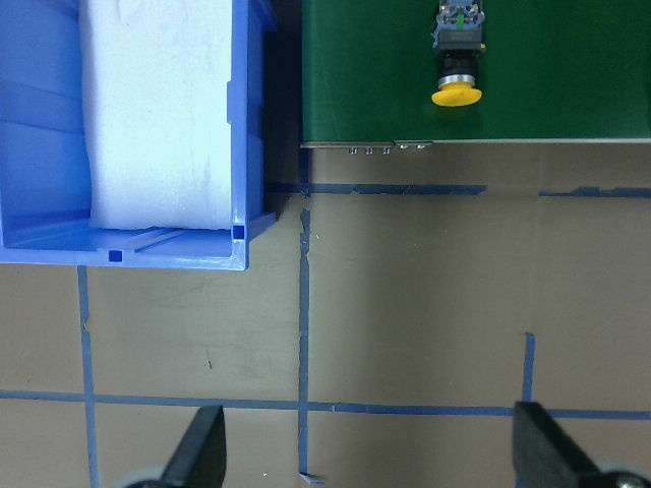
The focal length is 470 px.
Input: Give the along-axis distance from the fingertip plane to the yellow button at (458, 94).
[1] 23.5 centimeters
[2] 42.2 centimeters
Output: 1
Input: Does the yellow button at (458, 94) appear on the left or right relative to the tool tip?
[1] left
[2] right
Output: 2
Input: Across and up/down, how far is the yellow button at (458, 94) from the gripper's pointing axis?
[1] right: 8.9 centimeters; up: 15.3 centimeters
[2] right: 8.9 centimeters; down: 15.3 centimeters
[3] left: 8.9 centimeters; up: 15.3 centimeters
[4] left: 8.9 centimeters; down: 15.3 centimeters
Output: 1
